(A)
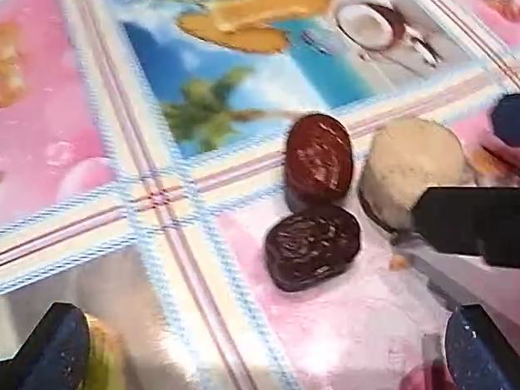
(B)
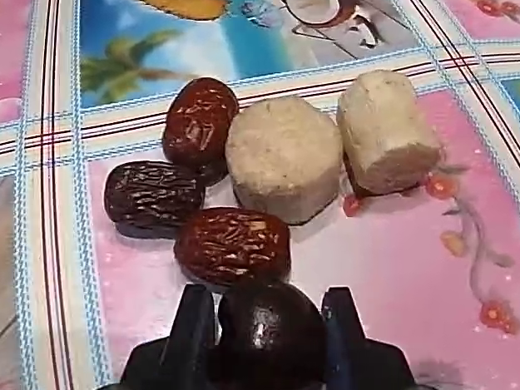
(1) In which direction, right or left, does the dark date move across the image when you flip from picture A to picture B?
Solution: Left
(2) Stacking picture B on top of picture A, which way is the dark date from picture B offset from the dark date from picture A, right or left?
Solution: Left
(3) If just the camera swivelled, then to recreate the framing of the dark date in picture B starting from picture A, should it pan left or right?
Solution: Right
